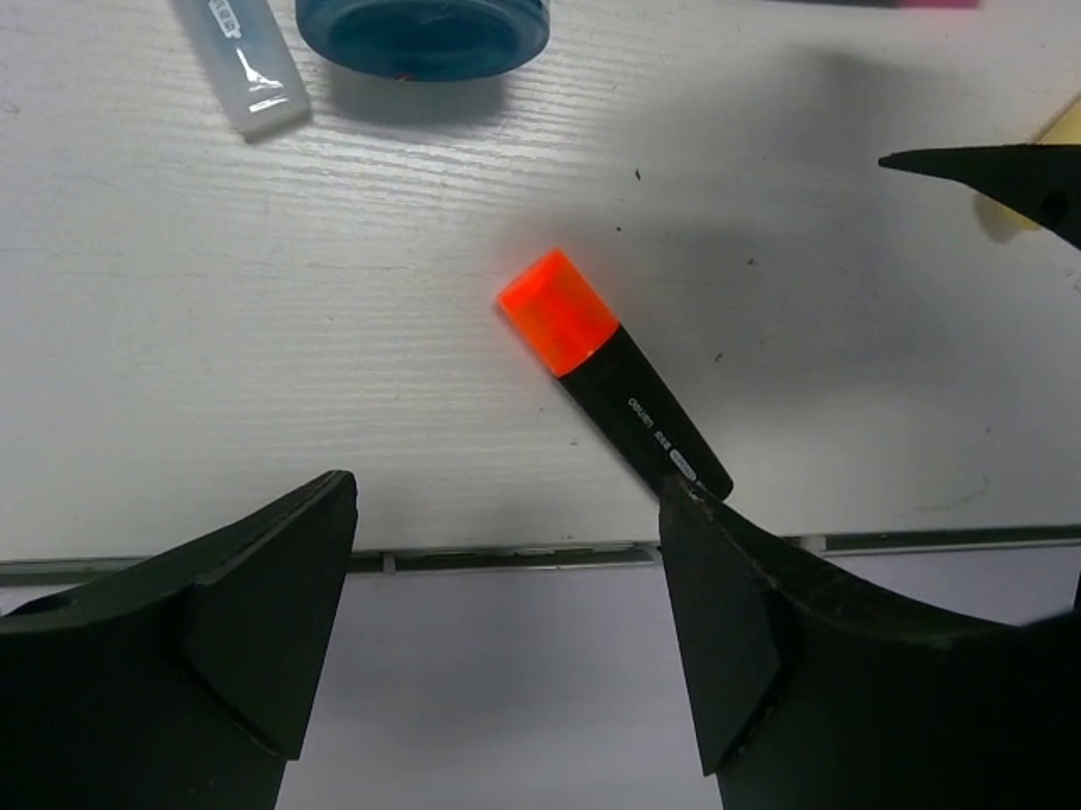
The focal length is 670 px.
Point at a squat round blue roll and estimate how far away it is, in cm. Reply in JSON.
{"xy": [423, 41], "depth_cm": 17.3}
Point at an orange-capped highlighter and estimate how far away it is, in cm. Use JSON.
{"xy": [564, 321], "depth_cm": 20.9}
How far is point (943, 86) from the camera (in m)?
0.236
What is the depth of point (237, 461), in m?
0.210
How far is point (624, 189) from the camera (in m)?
0.220
